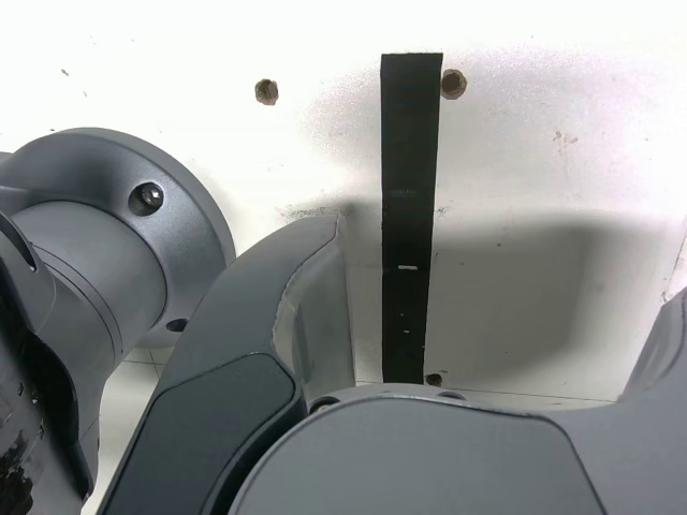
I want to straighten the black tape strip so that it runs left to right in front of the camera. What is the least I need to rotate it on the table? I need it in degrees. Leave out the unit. 87
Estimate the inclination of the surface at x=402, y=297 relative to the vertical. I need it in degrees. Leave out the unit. 90
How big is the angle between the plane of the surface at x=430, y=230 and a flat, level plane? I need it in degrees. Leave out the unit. 0
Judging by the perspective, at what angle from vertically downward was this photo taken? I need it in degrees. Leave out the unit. 31
